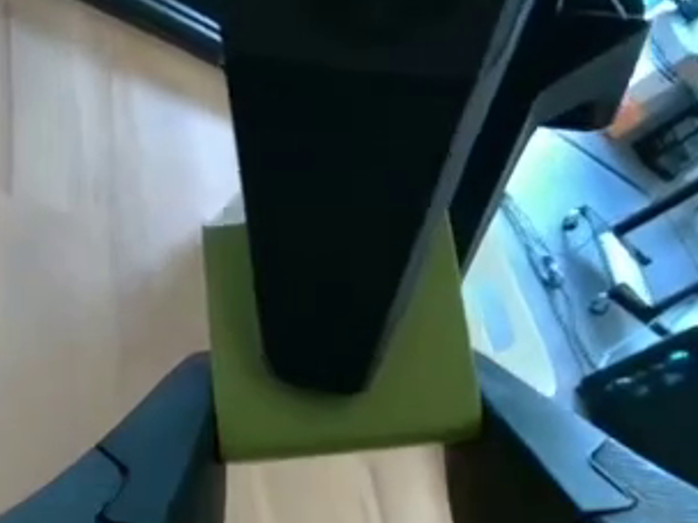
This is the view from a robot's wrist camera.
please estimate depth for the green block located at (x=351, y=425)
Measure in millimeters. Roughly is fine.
84
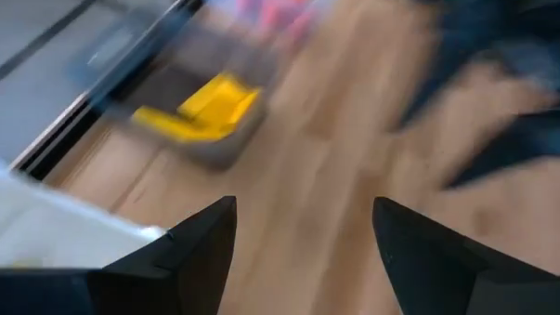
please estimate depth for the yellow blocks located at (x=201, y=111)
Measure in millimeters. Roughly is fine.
356
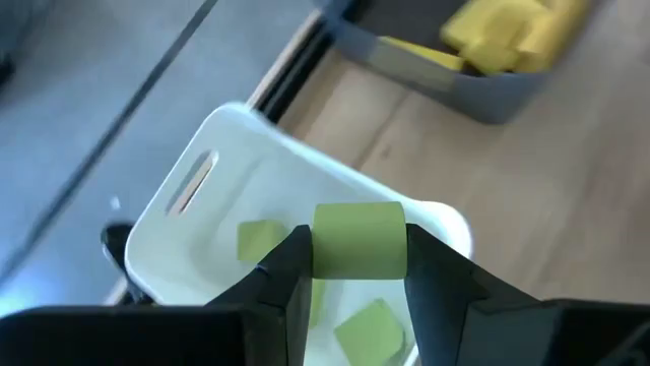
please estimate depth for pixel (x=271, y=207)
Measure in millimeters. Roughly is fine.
287
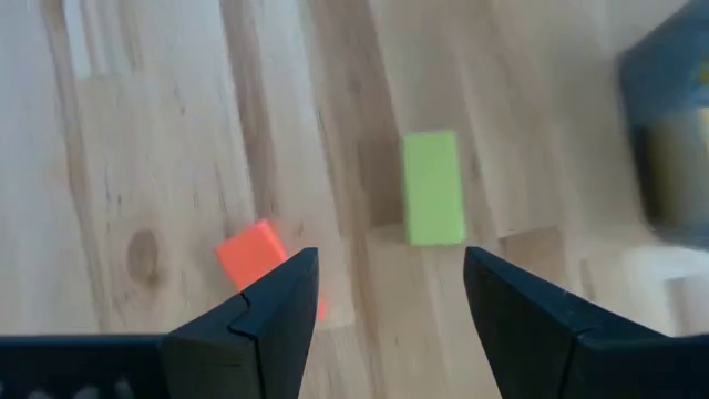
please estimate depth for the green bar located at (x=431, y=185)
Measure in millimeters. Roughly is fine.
195
